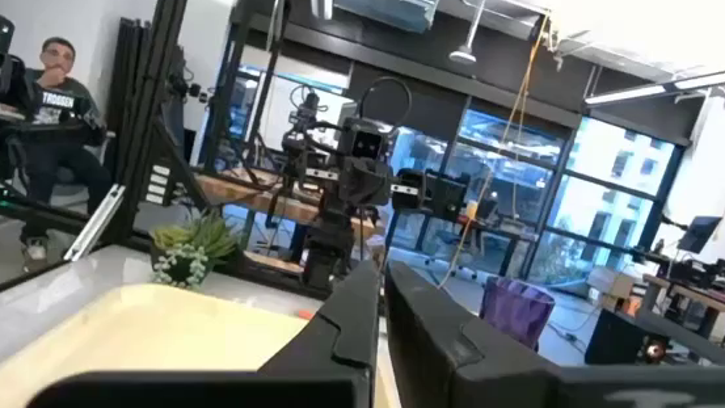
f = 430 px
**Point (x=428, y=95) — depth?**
The camera is 4693 mm from point (x=428, y=95).

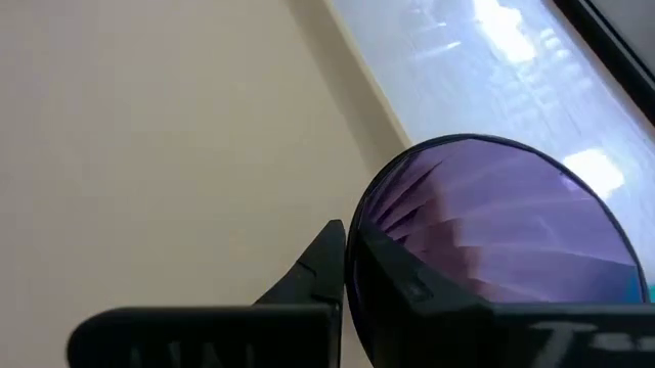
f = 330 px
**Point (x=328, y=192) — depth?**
The camera is 270 mm from point (x=328, y=192).

